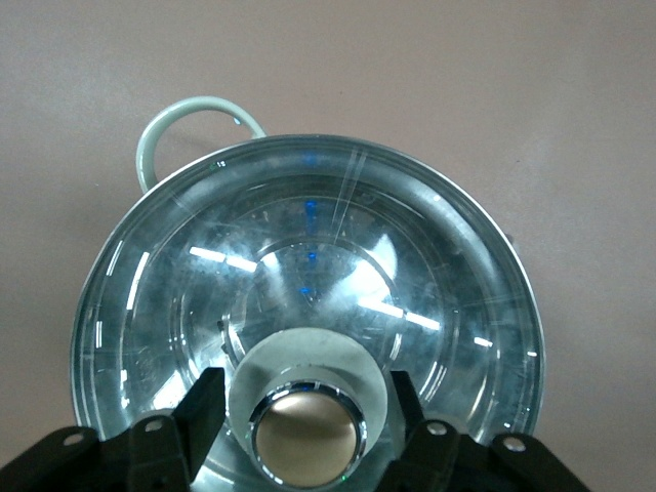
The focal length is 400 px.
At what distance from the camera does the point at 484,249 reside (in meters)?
0.205

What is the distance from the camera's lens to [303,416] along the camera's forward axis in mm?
146

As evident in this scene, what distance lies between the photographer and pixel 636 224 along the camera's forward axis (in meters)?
0.340

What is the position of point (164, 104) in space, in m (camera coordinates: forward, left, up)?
(0.321, 0.135, 0.119)

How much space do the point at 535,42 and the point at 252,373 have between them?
340mm

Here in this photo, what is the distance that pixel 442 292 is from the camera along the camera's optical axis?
0.246m

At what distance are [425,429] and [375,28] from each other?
31.2cm

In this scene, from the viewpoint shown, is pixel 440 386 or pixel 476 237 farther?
pixel 440 386

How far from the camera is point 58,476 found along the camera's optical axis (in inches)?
3.59

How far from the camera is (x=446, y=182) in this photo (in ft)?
0.632

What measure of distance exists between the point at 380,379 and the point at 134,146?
275 mm

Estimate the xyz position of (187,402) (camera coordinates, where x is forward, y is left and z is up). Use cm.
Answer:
(12.7, 4.6, -4.9)

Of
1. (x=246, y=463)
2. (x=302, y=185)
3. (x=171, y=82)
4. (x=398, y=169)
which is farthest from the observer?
(x=171, y=82)

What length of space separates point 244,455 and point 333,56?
11.75 inches

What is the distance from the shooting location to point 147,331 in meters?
0.223

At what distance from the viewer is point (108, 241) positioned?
19.2 cm

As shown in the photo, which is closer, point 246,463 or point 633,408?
point 246,463
